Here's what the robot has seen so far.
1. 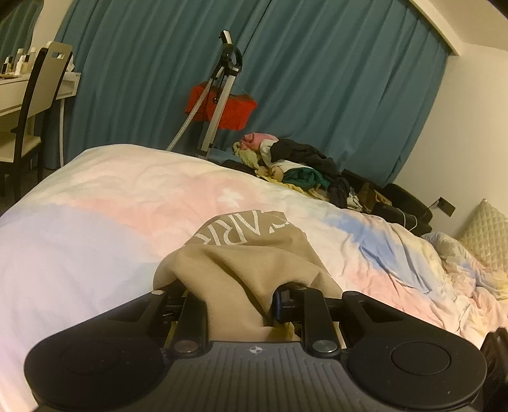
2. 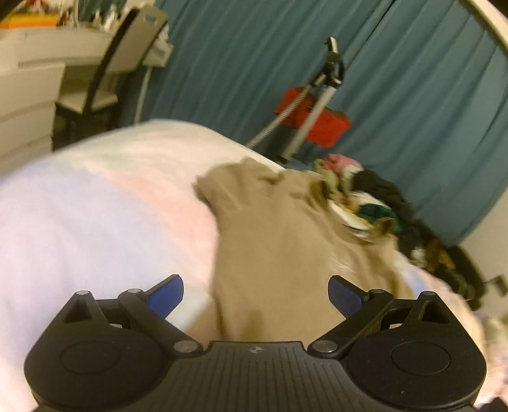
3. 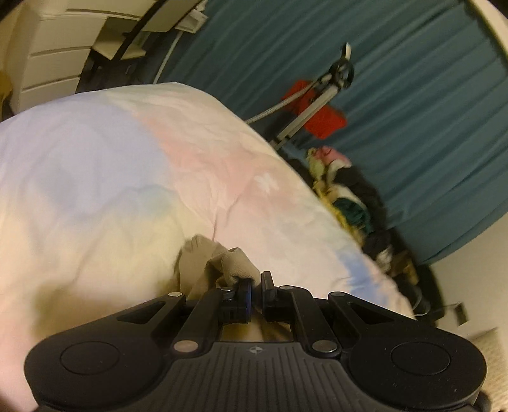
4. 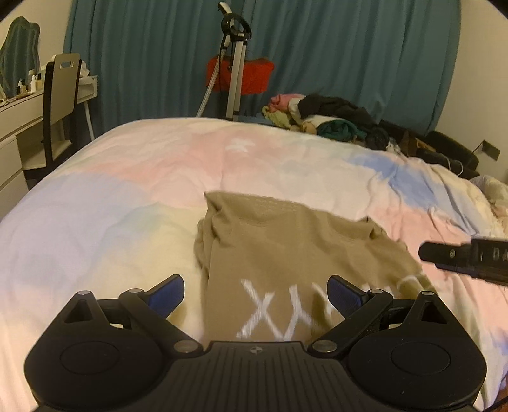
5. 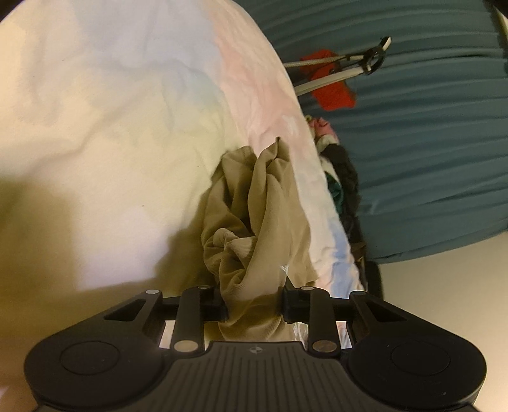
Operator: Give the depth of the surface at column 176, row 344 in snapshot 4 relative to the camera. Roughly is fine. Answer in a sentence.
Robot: The surface at column 176, row 344 in snapshot 4 is at a depth of 6 centimetres.
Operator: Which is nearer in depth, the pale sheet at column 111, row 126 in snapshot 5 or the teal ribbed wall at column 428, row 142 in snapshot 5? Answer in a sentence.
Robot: Comparing the pale sheet at column 111, row 126 in snapshot 5 with the teal ribbed wall at column 428, row 142 in snapshot 5, the nearer to the camera is the pale sheet.
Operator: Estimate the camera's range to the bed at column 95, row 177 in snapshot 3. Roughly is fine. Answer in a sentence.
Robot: The bed at column 95, row 177 in snapshot 3 sits 25 centimetres from the camera.
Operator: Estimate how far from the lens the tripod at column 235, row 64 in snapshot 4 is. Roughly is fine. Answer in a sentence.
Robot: From where the picture was taken, the tripod at column 235, row 64 in snapshot 4 is about 88 centimetres away.
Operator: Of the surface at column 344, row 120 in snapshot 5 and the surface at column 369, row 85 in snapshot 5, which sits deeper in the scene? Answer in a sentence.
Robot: Checking the surface at column 344, row 120 in snapshot 5 against the surface at column 369, row 85 in snapshot 5, the farther from the camera turns out to be the surface at column 344, row 120 in snapshot 5.
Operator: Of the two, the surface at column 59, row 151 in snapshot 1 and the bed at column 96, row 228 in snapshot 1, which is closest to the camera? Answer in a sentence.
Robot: In the comparison between the surface at column 59, row 151 in snapshot 1 and the bed at column 96, row 228 in snapshot 1, the closer to the camera is the bed at column 96, row 228 in snapshot 1.
